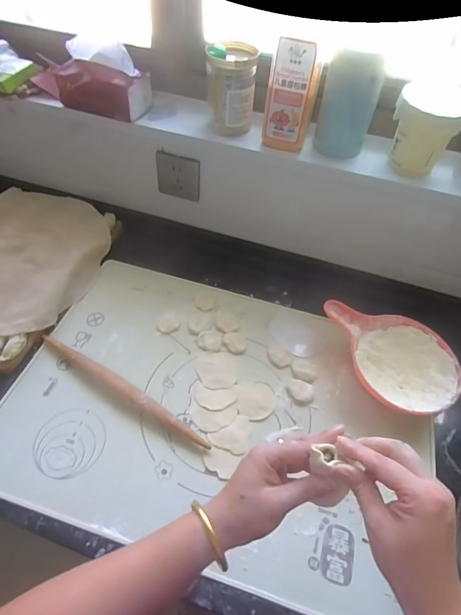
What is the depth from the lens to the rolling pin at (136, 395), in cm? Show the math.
Opposite edges: (43, 336), (210, 449)
True size across the line of sight ≈ 32.0 cm
Size in the image = √((210 − 43)² + (449 − 336)²) = 202 px
Focal length ≈ 380 px
Distance = focal length × true size ÷ size in the image = 380 × 32.0 ÷ 202 = 60.2 cm
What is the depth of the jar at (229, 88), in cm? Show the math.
Opposite edges: (232, 41), (232, 135)
True size across the line of sight ≈ 15.9 cm
Size in the image = 135 − 41 = 94 px
Distance = focal length × true size ÷ size in the image = 380 × 15.9 ÷ 94 = 64.3 cm
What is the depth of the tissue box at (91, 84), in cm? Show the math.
Opposite edges: (31, 78), (150, 107)
True size across the line of sight ≈ 22.0 cm
Size in the image = √((150 − 31)² + (107 − 78)²) = 122 px
Distance = focal length × true size ÷ size in the image = 380 × 22.0 ÷ 122 = 68.5 cm
